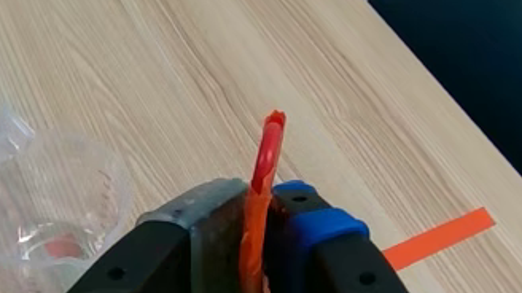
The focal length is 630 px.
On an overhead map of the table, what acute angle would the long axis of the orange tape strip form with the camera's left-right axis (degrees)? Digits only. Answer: 28
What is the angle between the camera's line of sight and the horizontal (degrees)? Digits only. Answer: 49
